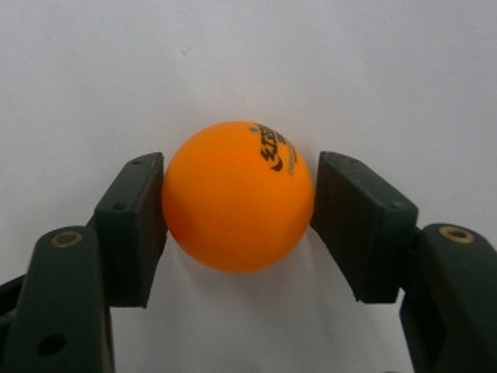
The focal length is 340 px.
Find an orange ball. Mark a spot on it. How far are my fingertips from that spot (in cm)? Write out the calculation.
Where the fingertips would meet: at (243, 206), depth: about 11.2 cm
Orange ball: at (238, 193), depth: about 7.6 cm
Forward = object depth - fingertip depth = 7.6 - 11.2 = -3.6 cm
Right of the fingertips: about -0.4 cm
Down from the fingertips: about -0.5 cm
Total distance = sqrt(forward^2 + right^2 + down^2) = sqrt((-3.6)^2 + (-0.4)^2 + (-0.5)^2) = 3.7 cm
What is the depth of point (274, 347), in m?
0.109
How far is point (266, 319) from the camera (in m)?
0.109
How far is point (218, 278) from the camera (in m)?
0.111
